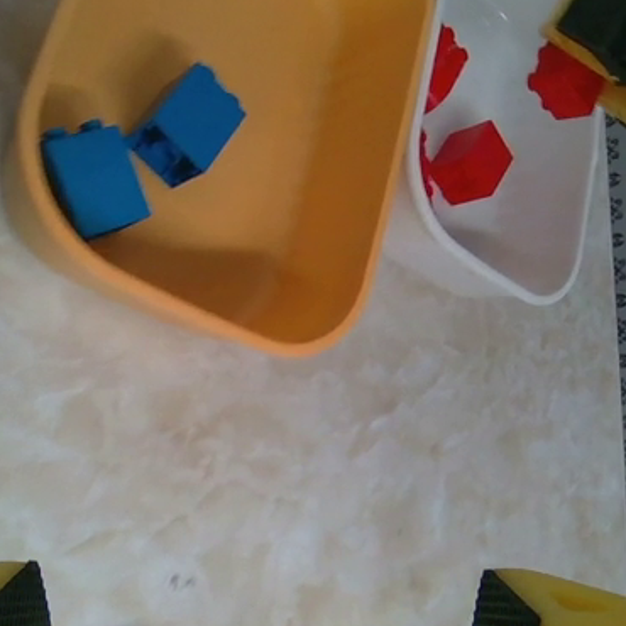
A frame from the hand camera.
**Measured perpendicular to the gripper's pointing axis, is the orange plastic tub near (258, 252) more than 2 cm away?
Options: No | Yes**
Yes

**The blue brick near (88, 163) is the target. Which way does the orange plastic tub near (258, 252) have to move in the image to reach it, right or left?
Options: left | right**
left

